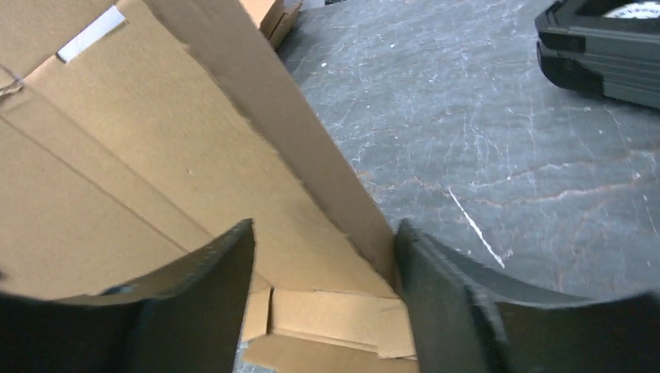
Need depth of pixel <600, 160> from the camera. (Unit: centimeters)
Approximately 20.2 centimeters.
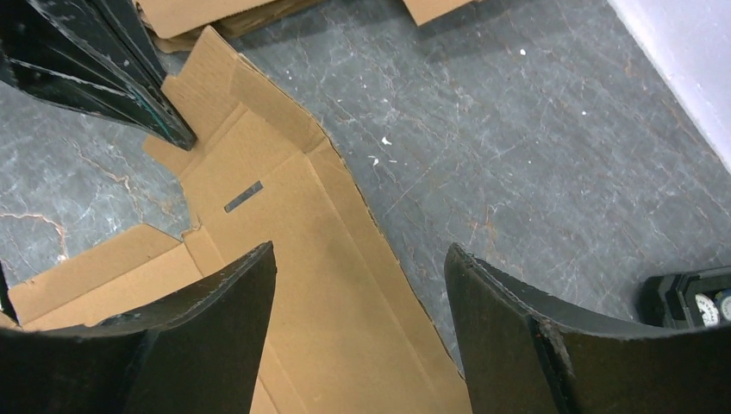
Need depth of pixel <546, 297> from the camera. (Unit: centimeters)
Approximately 9.0 centimeters.
